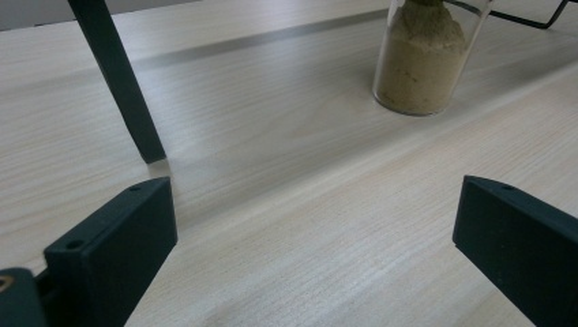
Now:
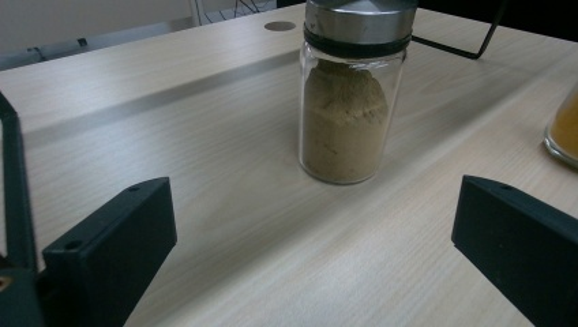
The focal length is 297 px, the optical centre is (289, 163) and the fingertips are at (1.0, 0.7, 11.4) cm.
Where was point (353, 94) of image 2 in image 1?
[435, 32]
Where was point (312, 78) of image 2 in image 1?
[399, 14]
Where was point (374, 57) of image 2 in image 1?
out of view
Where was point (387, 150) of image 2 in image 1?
[456, 94]
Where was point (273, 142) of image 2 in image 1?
[348, 80]
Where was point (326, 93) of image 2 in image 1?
[409, 29]
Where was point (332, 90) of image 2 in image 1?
[415, 27]
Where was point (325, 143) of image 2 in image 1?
[406, 71]
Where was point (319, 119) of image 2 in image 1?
[406, 46]
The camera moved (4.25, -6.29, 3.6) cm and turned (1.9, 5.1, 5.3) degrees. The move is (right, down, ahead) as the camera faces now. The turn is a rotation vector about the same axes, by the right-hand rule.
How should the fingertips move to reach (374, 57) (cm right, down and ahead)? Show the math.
Match in image 1: out of view, so can't triangulate
Estimated depth ≈ 18.8 cm
Right of the camera = (x - centre x) × depth / focal length = (374 - 289) × 18.8 / 297 = 5.4 cm
Down from the camera = (y - centre y) × depth / focal length = (57 - 163) × 18.8 / 297 = -6.7 cm
Offset = (right, down, depth) - fingertips = (5.4, -6.7, 18.8) - (1.0, 0.7, 11.4) = (4.4, -7.4, 7.4) cm
Would the fingertips close on that exact spot? no
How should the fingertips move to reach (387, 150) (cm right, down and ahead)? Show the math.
Match in image 1: (456, 94)
Lens distortion: small
With the camera's turn undone = (456, 94) rotated by (-1.9, -5.1, -5.3) degrees = (416, 94)
Parallax in y = 94 - 150 = -56 px
Pixels from centre = 94 - 163 = -69 px
Depth = (focal length × move down - pixels from centre × move ahead) / parallax = (297 × (-6.29) - (-69) × 3.6) / (-56) = (-1868.13 - (-248.4)) / (-56) = -1619.73 / (-56) = 28.9 cm
Right of the camera = (x - centre x) × depth / focal length = (387 - 289) × 28.9 / 297 = 9.5 cm
Down from the camera = (y - centre y) × depth / focal length = (150 - 163) × 28.9 / 297 = -1.3 cm
Offset = (right, down, depth) - fingertips = (9.5, -1.3, 28.9) - (1.0, 0.7, 11.4) = (8.5, -2.0, 17.5) cm
Would the fingertips close on that exact spot? no
